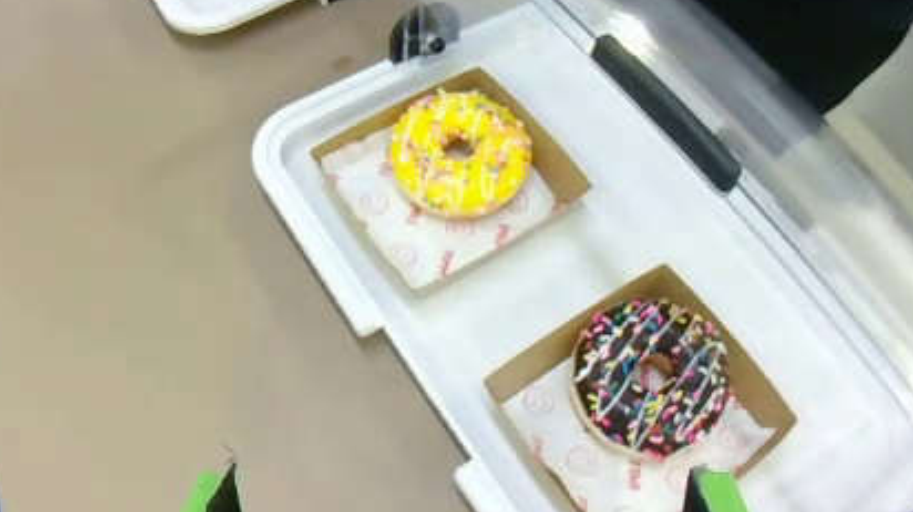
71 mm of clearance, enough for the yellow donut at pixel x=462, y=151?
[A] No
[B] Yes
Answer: [A]
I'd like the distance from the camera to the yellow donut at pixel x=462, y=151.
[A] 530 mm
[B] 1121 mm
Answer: [A]
